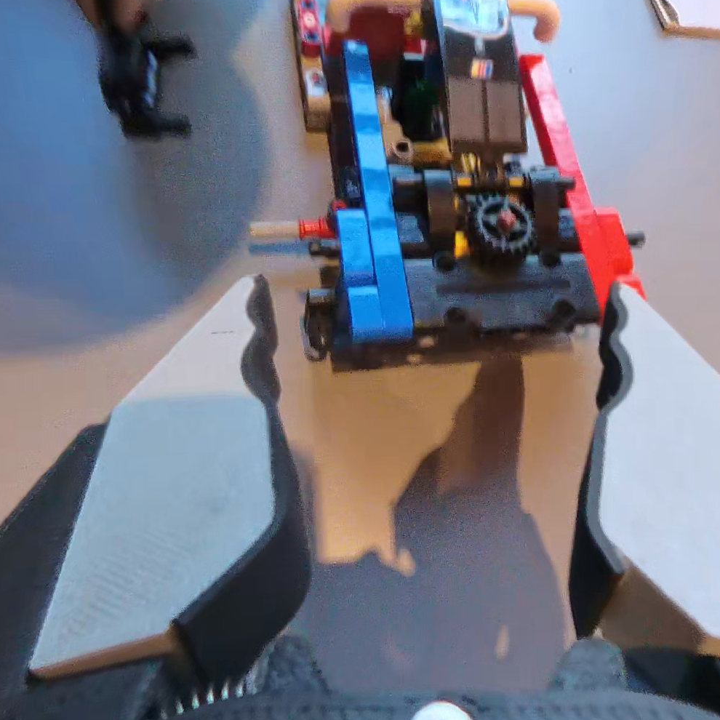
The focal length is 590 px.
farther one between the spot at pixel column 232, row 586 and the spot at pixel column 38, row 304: The spot at pixel column 38, row 304
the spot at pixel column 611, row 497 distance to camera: 7.4 cm
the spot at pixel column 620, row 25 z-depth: 27.3 cm
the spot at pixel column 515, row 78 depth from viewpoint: 16.3 cm
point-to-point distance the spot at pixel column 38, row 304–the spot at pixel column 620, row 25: 28.5 cm
